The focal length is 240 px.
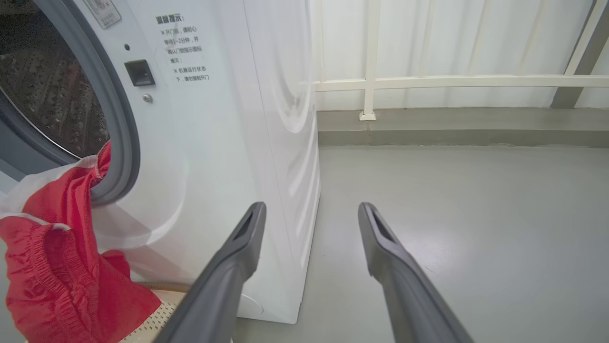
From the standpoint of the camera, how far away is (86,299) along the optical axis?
250 millimetres

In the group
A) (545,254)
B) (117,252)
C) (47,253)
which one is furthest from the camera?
(545,254)

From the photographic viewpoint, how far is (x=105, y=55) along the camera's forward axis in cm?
19.8

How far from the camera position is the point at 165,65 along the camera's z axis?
0.574 ft

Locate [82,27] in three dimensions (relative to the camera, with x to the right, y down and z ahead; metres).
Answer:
(-0.190, -0.121, 0.186)

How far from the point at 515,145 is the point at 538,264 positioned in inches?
22.71

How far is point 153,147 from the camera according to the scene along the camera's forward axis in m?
0.248

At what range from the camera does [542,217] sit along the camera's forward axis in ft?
1.879

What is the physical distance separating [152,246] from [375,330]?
0.397 meters

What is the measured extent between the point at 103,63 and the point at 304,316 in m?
0.487

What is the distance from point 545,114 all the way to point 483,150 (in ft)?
1.177

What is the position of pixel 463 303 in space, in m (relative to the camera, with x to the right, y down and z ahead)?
(0.305, 0.256, 0.429)

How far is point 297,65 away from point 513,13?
0.939 metres

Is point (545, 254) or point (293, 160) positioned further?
point (545, 254)

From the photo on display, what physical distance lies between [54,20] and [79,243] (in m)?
0.249

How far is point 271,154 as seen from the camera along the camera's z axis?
26.2cm

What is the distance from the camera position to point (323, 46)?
907mm

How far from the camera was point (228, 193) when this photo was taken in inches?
9.49

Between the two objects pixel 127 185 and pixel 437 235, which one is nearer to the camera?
pixel 127 185

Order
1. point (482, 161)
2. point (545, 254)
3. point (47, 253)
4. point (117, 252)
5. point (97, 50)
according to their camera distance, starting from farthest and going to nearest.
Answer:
point (482, 161), point (545, 254), point (117, 252), point (47, 253), point (97, 50)

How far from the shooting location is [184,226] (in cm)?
28.7

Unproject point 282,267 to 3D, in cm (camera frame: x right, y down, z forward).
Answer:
(-2.9, 13.4, 31.4)

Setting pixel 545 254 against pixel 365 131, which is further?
pixel 365 131
